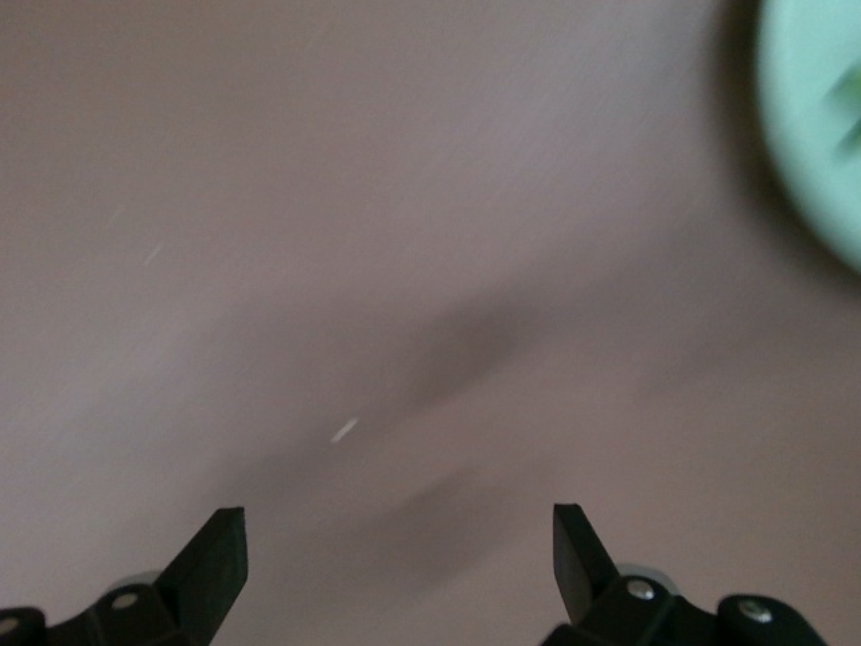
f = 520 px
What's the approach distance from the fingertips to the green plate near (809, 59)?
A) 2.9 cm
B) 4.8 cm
B

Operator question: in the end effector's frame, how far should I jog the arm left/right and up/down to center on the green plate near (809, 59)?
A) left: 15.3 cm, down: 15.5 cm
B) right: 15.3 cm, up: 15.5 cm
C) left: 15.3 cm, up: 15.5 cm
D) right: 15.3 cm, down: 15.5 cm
B

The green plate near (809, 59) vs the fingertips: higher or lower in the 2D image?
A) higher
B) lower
A

